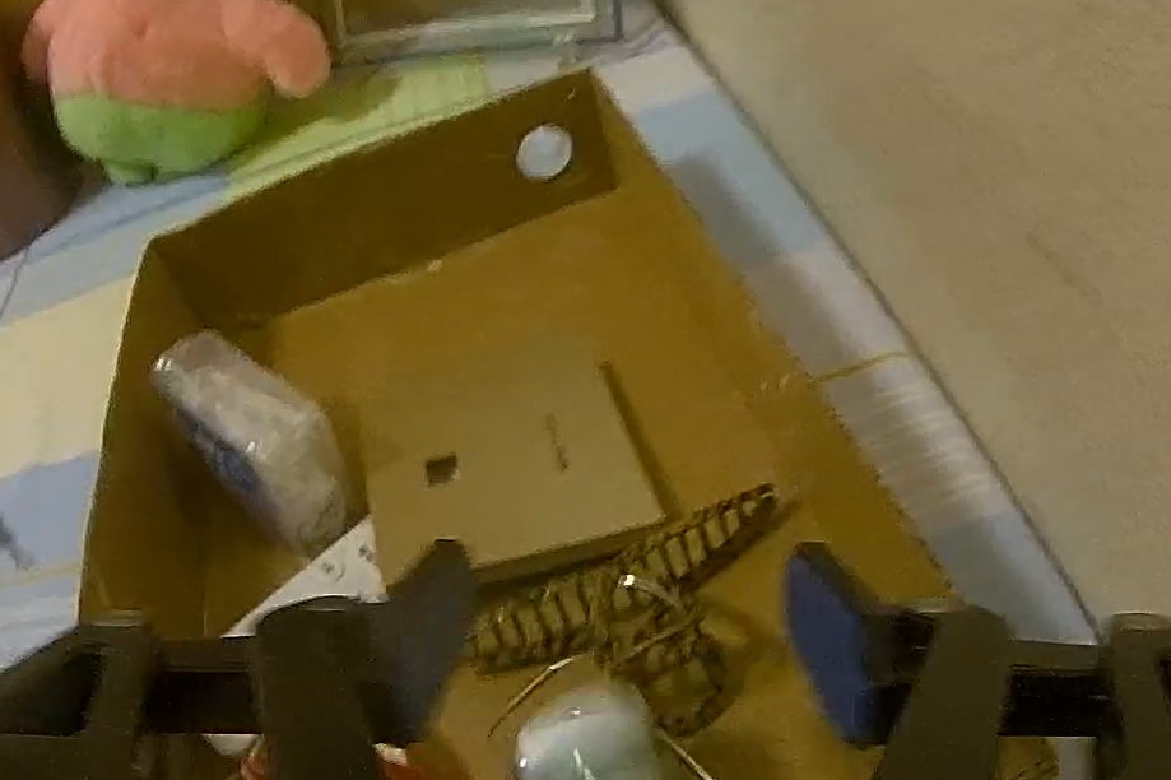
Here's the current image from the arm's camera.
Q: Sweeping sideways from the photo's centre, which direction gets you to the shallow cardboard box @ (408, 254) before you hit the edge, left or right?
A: left
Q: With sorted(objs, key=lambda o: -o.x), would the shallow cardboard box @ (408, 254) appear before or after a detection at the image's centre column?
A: after
